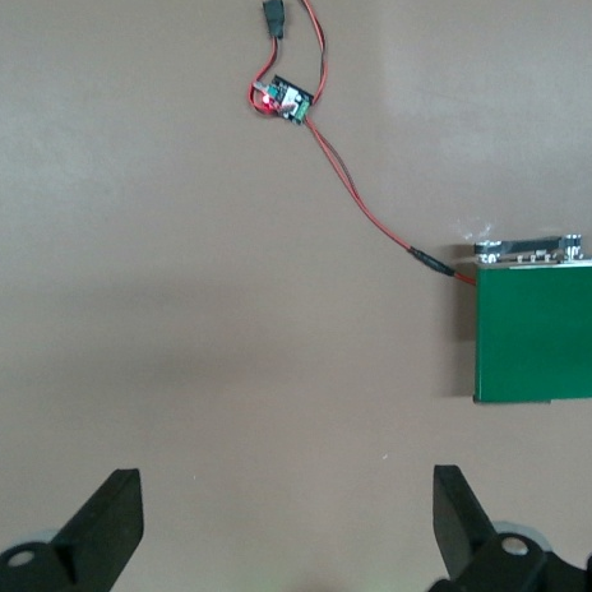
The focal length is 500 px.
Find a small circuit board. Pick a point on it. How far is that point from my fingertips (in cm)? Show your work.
Where the fingertips would meet: pixel (290, 478), depth ≈ 16.4 cm
Small circuit board: pixel (290, 101), depth ≈ 53.9 cm
Forward = object depth - fingertip depth = 53.9 - 16.4 = 37.5 cm
Right of the fingertips ≈ -2.4 cm
Down from the fingertips ≈ -27.0 cm
Distance = sqrt(forward^2 + right^2 + down^2) = sqrt(37.5^2 + (-2.4)^2 + (-27.0)^2) = 46.3 cm
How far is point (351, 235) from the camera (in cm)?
57.7
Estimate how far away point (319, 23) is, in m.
0.531
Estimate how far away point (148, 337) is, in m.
0.607
